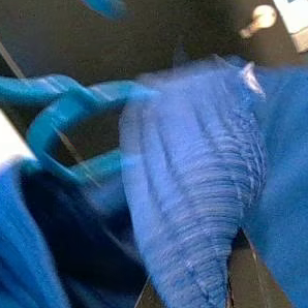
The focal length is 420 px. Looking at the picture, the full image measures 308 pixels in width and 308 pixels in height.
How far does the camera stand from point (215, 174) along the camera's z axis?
8.7 centimetres

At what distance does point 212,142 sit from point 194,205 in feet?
0.06

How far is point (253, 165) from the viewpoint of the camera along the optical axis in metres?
0.09

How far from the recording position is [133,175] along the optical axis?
91mm

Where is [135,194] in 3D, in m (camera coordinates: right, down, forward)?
(-0.004, 0.008, 0.087)

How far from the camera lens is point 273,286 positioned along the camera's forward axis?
2.92 inches

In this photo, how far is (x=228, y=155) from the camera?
91 millimetres

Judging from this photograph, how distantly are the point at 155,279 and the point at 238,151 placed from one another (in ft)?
0.12

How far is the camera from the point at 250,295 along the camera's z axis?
7.2 centimetres

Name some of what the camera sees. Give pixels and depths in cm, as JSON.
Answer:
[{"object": "ribbed collar", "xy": [200, 187], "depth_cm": 8.4}]

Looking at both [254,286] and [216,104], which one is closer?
[254,286]

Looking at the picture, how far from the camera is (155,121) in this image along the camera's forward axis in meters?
0.10

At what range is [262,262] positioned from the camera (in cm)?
7.8

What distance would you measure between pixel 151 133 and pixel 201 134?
0.01 m

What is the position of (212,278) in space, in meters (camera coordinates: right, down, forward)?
(0.011, 0.022, 0.074)
